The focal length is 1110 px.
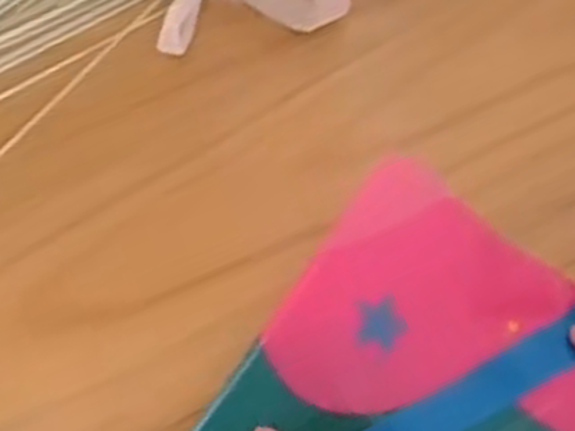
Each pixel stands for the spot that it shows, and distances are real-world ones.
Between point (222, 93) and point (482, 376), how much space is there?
0.22 meters

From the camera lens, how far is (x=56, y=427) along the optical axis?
55.9cm

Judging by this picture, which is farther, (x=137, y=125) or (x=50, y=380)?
(x=137, y=125)

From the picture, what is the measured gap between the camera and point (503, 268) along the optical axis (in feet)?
1.90

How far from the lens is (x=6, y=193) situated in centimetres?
61.7

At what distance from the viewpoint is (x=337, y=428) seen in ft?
1.75

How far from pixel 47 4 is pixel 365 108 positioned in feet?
0.67

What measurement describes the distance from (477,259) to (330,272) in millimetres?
80

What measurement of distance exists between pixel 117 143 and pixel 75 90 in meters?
0.04

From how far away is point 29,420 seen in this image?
559mm

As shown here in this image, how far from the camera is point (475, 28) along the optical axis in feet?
2.24

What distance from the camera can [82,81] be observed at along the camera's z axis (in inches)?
25.56

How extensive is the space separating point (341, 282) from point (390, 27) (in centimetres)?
19.4

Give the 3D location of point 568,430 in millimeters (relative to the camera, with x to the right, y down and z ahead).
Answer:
(135, 103, 540)

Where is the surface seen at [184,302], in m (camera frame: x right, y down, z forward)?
(-0.057, 0.048, 0.606)

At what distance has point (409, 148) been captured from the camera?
2.145ft

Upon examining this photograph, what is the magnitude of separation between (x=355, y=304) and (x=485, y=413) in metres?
0.08

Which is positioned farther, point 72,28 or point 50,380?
point 72,28

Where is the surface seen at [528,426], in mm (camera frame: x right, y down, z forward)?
(116, 102, 543)

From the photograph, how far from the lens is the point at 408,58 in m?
0.68
